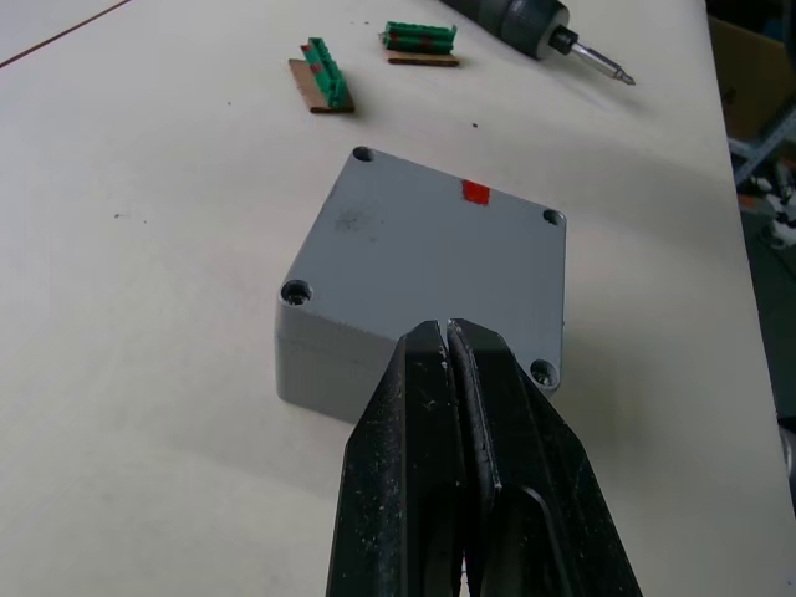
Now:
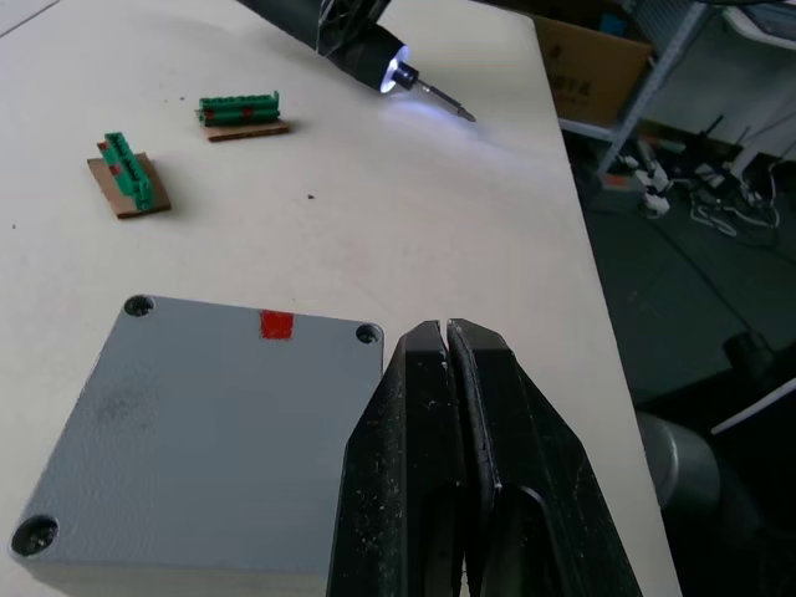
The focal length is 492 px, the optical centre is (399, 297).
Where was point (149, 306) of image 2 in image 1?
[370, 159]
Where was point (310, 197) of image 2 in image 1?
[474, 125]
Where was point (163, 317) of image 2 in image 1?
[383, 167]
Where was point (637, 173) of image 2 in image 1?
[768, 197]
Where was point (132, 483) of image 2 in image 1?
[363, 277]
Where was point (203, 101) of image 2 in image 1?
[390, 24]
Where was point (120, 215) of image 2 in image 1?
[312, 109]
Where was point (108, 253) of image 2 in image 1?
[301, 137]
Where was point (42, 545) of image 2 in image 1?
[298, 302]
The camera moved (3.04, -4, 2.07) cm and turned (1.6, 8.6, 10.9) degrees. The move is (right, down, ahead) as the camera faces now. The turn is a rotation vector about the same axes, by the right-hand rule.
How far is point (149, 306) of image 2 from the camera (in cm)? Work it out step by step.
In image 1: (370, 159)
Lens distortion: small
Corrected for the turn = (370, 159) rotated by (-1.6, -8.6, -10.9) degrees = (271, 186)
Shift in x = 271 - 149 = 122 px
Pixels from centre = 271 - 399 = -128 px
Depth = (focal length · move right - pixels from centre · move ahead) / shift = (492 · 3.04 - (-128) · 2.07) / 122 = (1495.68 - (-264.96)) / 122 = 1760.64 / 122 = 14.4 cm
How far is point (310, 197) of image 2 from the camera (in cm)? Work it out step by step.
In image 1: (474, 125)
Lens distortion: small
Corrected for the turn = (474, 125) rotated by (-1.6, -8.6, -10.9) degrees = (368, 137)
Shift in y = 137 - 197 = -60 px
Pixels from centre = 137 - 297 = -160 px
Depth = (focal length · move down - pixels from centre · move ahead) / shift = (492 · (-4) - (-160) · 2.07) / (-60) = (-1968 - (-331.2)) / (-60) = -1636.8 / (-60) = 27.3 cm
